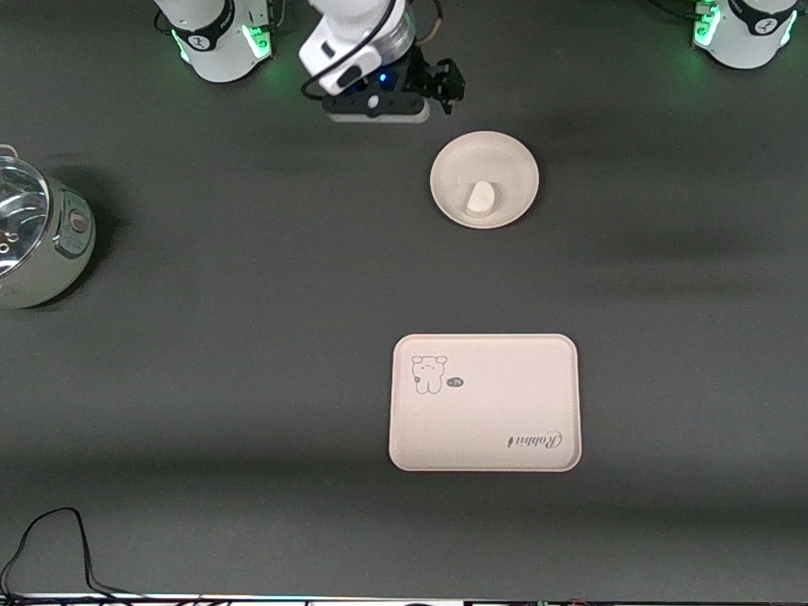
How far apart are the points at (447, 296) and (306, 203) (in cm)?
32.4
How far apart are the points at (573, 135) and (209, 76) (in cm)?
72.4
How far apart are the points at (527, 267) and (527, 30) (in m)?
0.505
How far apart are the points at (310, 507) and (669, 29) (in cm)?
110.7
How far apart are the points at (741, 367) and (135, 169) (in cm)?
115.4
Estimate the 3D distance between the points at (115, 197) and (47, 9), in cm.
52.2
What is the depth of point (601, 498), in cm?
96.8
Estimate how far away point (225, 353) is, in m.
1.072
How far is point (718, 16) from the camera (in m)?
1.168
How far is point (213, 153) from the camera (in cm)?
121.5
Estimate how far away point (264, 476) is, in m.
0.999
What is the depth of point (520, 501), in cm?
97.4
